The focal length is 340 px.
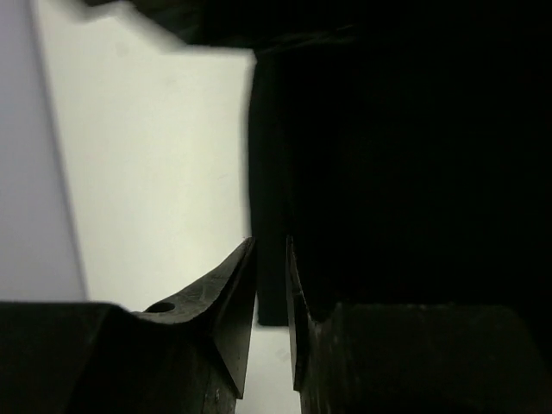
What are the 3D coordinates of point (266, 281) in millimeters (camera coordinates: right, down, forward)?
(-9, 42, 187)

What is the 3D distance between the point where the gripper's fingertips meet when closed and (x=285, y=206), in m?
0.028

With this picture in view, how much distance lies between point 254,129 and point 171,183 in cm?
13.7

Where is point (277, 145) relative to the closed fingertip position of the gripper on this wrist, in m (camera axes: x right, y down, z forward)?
(0.002, -0.048, 0.018)

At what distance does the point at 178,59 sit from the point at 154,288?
220mm

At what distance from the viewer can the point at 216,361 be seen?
0.079 m

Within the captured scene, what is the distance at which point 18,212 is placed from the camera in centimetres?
42.9

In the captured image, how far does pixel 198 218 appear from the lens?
0.267 m

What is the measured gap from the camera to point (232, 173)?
23.0 centimetres

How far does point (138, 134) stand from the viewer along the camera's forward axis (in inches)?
12.10

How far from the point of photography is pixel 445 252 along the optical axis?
135mm

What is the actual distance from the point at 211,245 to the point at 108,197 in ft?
0.619

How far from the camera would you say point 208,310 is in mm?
74

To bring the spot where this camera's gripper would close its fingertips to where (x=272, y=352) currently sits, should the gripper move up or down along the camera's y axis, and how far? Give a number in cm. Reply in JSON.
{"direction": "down", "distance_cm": 8.5}

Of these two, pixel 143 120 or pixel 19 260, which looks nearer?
pixel 143 120

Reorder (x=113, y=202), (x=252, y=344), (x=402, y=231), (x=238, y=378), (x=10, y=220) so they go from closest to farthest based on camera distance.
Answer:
(x=238, y=378), (x=402, y=231), (x=252, y=344), (x=113, y=202), (x=10, y=220)

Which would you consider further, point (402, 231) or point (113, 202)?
point (113, 202)

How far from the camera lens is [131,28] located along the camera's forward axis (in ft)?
0.928

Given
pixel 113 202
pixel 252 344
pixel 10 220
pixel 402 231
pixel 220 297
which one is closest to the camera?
pixel 220 297

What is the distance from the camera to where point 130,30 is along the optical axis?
0.284 metres

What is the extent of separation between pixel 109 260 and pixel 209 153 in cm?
25.6

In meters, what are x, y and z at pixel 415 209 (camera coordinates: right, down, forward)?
(0.055, 0.002, 0.140)

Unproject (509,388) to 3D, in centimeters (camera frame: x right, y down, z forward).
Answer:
(2.0, 1.6, 2.9)

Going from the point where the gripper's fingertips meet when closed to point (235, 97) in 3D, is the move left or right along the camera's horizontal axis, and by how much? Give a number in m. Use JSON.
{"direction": "left", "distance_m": 0.025}

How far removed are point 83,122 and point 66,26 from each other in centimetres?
10.5

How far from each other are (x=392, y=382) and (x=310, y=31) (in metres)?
0.091

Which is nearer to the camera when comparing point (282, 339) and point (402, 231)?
point (402, 231)
